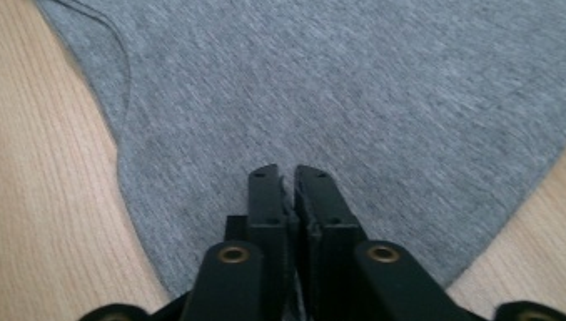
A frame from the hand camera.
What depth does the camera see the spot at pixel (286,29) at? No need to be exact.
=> 178 mm
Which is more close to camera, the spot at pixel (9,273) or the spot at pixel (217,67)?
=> the spot at pixel (9,273)
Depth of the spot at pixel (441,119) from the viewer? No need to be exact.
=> 159 mm
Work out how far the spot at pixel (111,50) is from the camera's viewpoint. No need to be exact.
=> 165 mm
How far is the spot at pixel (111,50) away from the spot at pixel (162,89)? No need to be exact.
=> 34 mm
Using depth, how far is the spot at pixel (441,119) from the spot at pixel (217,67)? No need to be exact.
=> 100 mm
